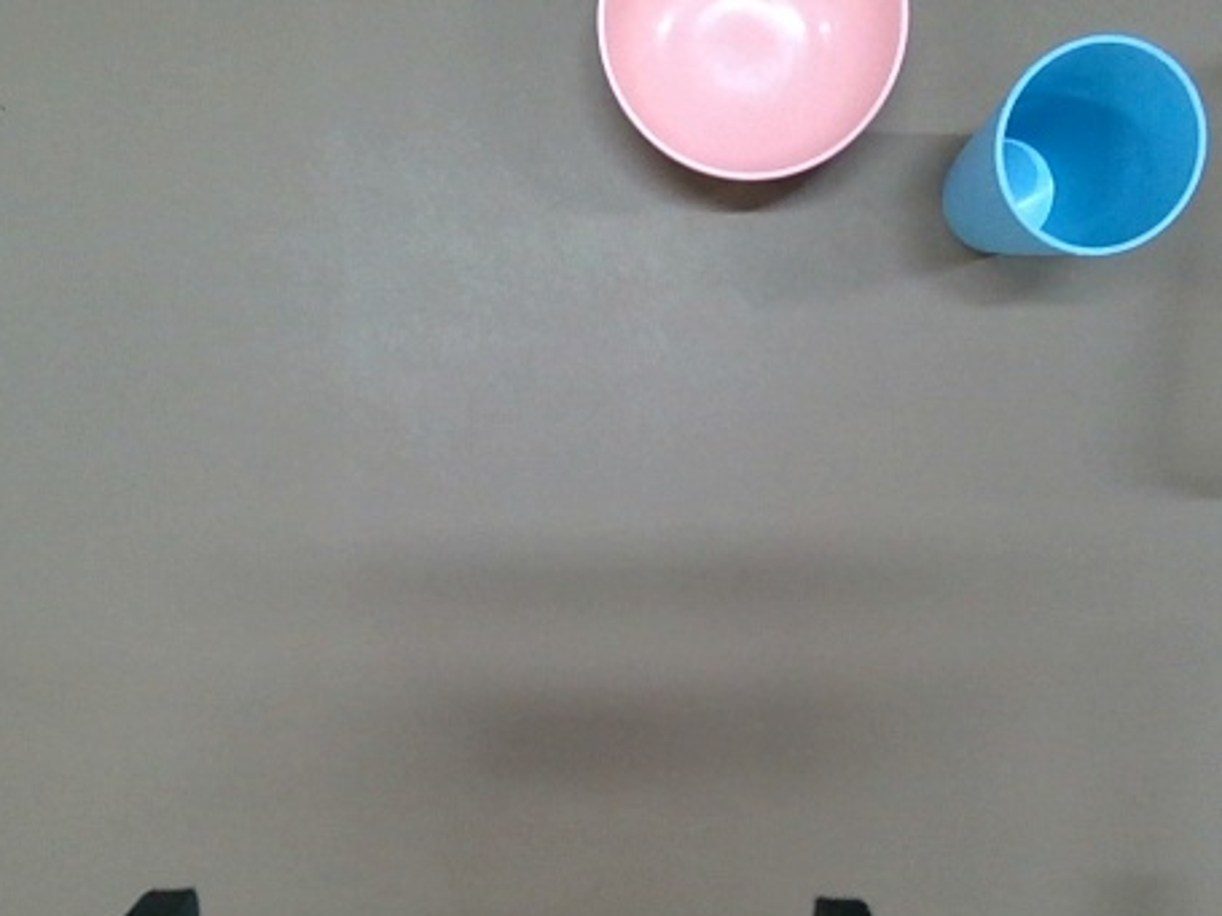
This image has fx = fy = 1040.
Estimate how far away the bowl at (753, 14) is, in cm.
45.2
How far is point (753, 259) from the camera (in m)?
0.516
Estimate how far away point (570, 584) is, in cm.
54.0
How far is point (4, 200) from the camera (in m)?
0.514
